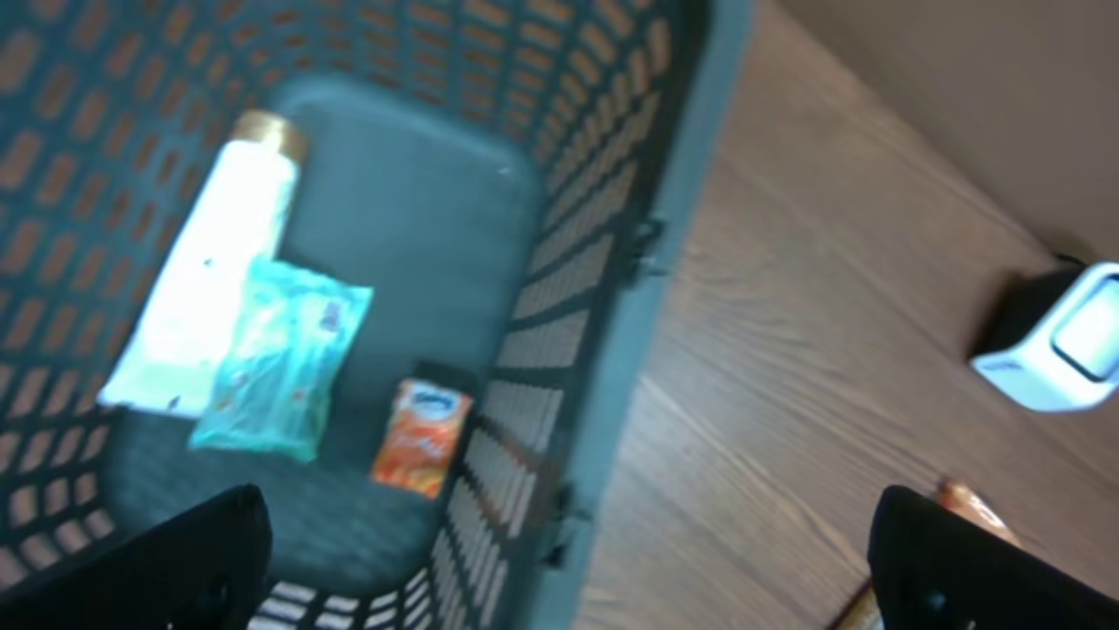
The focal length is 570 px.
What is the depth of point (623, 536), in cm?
47.1
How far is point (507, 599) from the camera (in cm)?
20.4
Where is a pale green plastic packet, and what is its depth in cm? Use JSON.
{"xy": [266, 413], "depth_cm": 37.6}
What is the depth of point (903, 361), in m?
0.539
